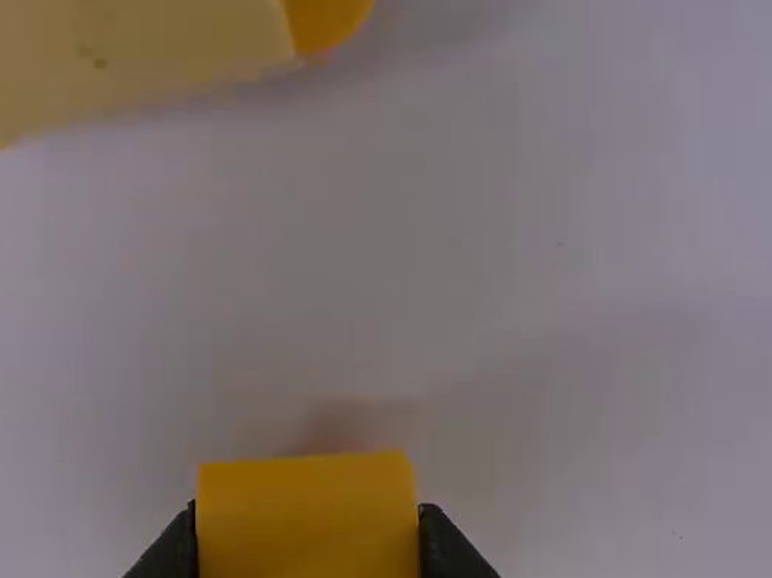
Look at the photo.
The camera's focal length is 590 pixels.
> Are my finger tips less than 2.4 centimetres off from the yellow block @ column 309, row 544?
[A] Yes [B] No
[A] Yes
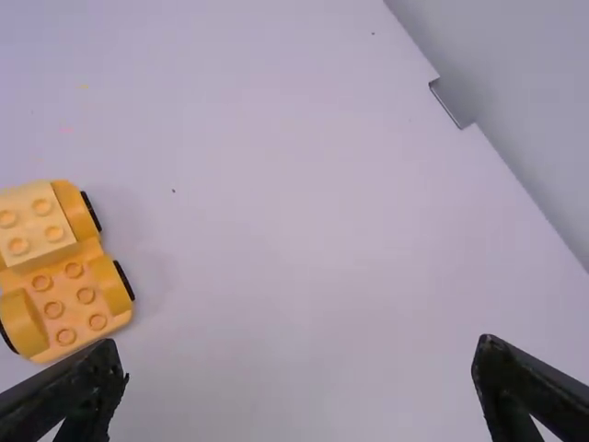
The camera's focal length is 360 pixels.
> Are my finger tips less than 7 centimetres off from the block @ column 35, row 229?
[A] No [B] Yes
[A] No
